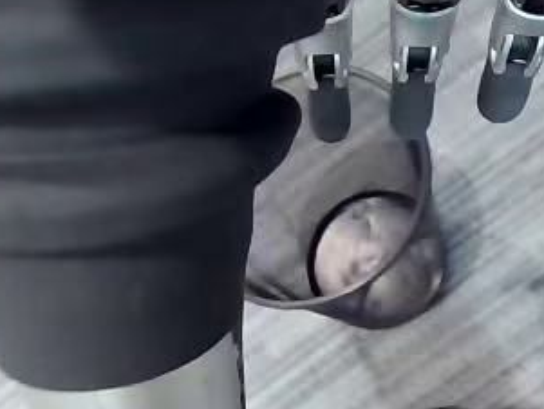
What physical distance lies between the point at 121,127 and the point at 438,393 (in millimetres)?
593

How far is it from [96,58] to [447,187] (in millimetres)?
643

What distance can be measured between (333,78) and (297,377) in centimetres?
56.2

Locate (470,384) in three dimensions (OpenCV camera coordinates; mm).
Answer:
(214, 193, 562)

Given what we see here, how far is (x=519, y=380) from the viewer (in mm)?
544

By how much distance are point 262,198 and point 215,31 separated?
703 mm

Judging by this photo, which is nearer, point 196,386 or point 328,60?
point 196,386

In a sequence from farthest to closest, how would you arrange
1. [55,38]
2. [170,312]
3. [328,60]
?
1. [328,60]
2. [170,312]
3. [55,38]

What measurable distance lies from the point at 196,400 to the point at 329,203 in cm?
63.3

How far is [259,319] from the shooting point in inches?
27.24

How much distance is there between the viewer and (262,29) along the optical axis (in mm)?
52

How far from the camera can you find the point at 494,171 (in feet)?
2.068

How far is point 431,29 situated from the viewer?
0.402 ft

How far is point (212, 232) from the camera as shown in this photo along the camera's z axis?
62mm

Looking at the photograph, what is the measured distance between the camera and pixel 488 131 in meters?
0.651

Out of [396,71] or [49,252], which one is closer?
[49,252]

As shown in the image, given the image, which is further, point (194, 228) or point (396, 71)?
point (396, 71)

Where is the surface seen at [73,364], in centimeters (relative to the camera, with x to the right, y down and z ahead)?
(-2.4, 1.9, 6.9)

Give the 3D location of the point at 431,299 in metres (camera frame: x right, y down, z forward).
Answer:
(0.180, 0.107, 0.600)

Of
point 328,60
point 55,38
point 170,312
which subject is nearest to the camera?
point 55,38

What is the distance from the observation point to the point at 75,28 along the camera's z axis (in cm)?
4.7

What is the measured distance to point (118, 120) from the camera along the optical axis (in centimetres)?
5.3

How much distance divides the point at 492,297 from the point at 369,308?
138 millimetres
